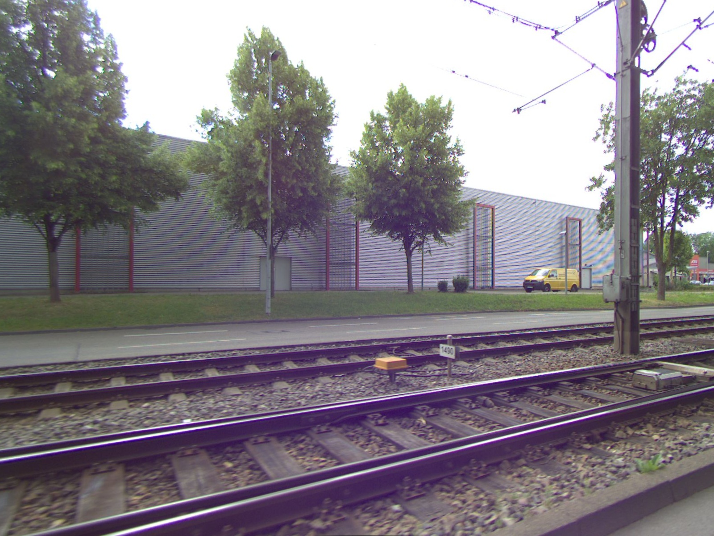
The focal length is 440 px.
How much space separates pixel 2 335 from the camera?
12.9 meters

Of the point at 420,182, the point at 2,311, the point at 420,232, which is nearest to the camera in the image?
the point at 2,311

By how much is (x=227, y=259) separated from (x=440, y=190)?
14.0m

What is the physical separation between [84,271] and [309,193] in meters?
13.2

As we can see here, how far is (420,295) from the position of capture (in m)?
25.5

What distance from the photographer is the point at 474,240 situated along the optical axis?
39.8 meters

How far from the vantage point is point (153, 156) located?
62.8 feet

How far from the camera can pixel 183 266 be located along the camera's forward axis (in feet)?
88.9

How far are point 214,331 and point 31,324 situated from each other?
24.2ft

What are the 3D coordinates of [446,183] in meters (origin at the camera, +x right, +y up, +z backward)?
(5.21, 4.75, -25.56)

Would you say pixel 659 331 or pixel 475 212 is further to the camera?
pixel 475 212

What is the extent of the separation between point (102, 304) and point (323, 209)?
11.9 meters

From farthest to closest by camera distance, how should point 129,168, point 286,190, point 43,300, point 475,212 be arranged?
point 475,212, point 286,190, point 129,168, point 43,300

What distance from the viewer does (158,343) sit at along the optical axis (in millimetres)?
10059

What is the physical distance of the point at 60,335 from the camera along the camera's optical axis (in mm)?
12660

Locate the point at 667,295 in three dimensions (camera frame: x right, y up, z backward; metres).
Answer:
(21.99, -1.85, -30.43)

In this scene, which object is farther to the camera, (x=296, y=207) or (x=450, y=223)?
(x=450, y=223)

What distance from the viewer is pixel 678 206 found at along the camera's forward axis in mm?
27776

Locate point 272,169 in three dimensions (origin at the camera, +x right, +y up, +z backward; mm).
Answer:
(-4136, 4623, -21695)

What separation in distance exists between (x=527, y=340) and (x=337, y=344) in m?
3.83

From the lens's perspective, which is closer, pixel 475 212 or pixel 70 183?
pixel 70 183

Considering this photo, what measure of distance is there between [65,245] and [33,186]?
862 centimetres

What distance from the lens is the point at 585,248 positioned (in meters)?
50.0
